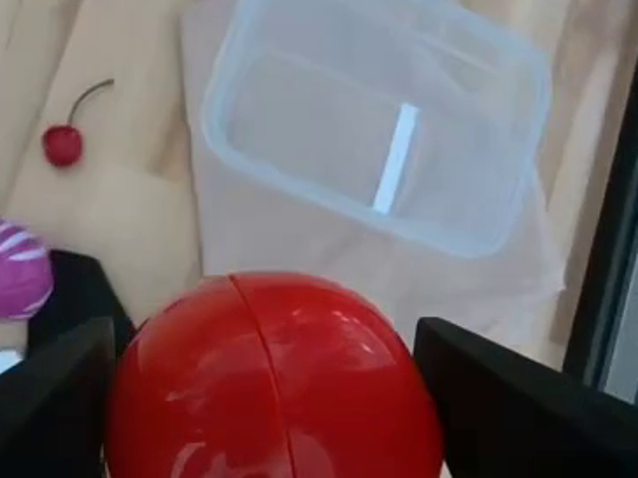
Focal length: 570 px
### What distance separates the spot at pixel (270, 160) from the red ball-like fruit at (269, 415)? Roughly is fine. Tell me briefly.
Somewhere around 29 cm.

### Can you tell how far the spot at pixel (184, 161) is from the camera? Roughly is fine. Answer in a sentence.
It's roughly 34 cm from the lens.

### How far into the scene is the spot at pixel (144, 137), counting from the camera? Roughly is fine. Answer in a sentence.
The camera is 33 cm from the spot at pixel (144, 137).

